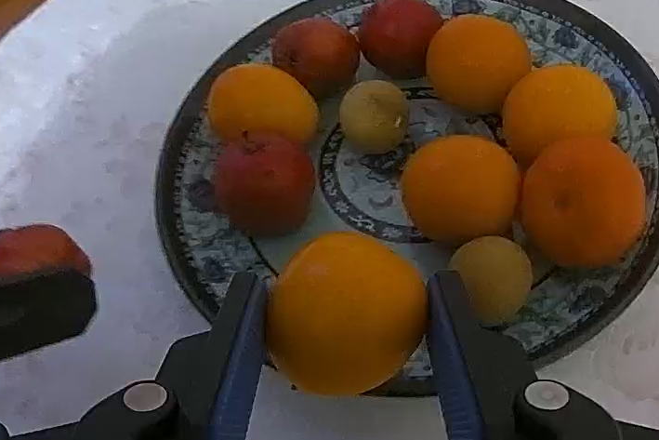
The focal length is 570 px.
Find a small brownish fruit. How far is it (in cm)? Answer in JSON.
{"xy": [491, 277], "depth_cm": 14.1}
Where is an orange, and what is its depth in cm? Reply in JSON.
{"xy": [347, 312], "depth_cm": 10.6}
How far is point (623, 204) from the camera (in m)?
0.135
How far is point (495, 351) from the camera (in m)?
0.091
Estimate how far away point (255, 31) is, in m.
0.233
